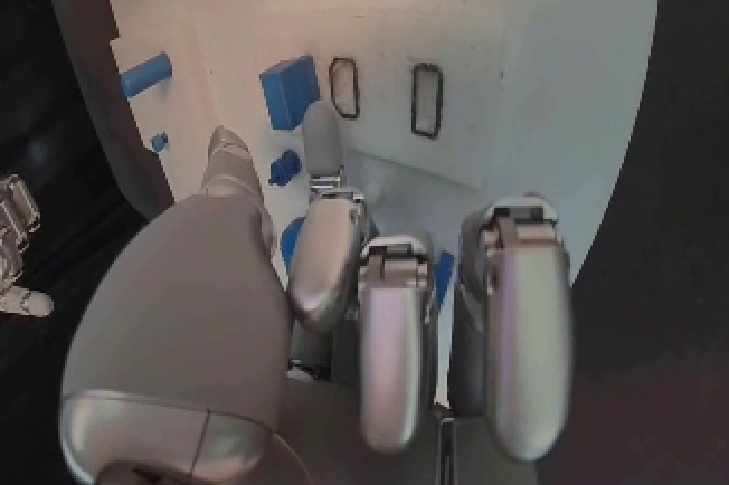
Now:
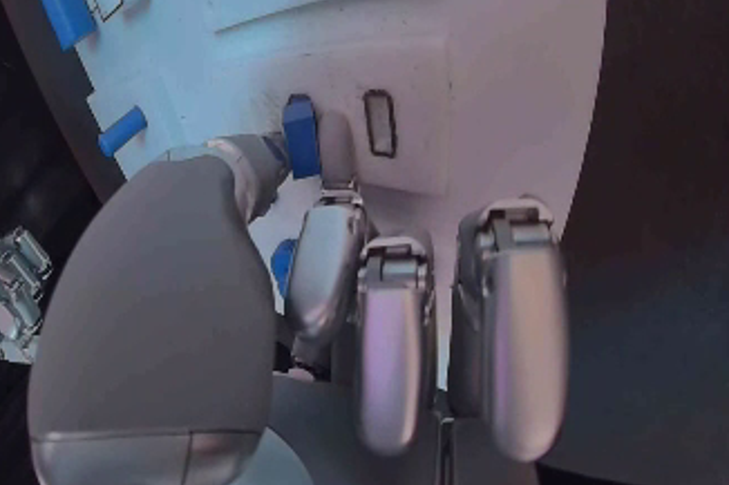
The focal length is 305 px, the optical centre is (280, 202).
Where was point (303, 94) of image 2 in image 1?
[348, 59]
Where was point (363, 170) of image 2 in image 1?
[400, 148]
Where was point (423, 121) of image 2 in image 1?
[471, 105]
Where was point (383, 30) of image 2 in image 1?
[442, 5]
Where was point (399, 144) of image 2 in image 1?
[442, 125]
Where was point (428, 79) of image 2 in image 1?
[481, 62]
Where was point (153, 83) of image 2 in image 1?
[185, 31]
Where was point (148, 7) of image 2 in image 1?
out of view
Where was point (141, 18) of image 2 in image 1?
out of view
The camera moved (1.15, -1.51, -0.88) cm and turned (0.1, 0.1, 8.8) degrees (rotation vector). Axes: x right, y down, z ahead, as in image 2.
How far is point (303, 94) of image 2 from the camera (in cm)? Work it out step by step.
Same point in image 1: (348, 59)
Lens distortion: too large to triangulate
Depth by eye ≈ 13.5 cm
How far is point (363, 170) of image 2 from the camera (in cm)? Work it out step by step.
Same point in image 1: (400, 148)
Lens distortion: too large to triangulate
Depth by eye ≈ 13.8 cm
